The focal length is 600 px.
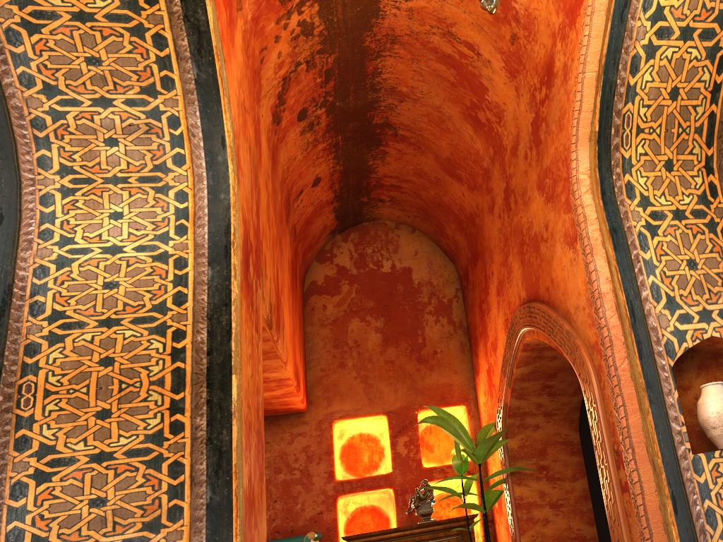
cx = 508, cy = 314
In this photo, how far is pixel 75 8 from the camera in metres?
2.83

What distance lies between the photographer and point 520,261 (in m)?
5.37

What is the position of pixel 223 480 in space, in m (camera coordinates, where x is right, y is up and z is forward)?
(-1.30, -0.77, 2.79)

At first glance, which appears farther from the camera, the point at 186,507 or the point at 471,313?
the point at 471,313

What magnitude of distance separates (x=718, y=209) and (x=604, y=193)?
0.80m

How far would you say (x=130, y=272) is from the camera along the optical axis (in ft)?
9.90

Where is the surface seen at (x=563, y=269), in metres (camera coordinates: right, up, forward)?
(0.41, 0.32, 4.34)

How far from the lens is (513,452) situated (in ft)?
20.7

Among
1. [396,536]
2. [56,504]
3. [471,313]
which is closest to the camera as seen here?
[56,504]

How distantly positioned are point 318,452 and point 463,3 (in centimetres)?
501

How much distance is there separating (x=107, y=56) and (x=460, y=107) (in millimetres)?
3241

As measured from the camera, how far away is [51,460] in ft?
8.76

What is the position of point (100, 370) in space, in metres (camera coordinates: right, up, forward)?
(-1.91, -0.26, 2.84)

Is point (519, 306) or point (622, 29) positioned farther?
point (519, 306)

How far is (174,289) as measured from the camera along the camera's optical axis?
303cm

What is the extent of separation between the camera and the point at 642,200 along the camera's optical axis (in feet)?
12.6

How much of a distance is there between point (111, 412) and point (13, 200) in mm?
1228

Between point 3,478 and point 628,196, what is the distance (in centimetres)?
350

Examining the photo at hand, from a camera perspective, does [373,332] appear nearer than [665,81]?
No

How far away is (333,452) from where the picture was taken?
23.3ft

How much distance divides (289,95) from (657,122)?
302 cm

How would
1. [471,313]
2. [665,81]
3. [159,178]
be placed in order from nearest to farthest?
[159,178], [665,81], [471,313]

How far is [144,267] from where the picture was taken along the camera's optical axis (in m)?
3.04
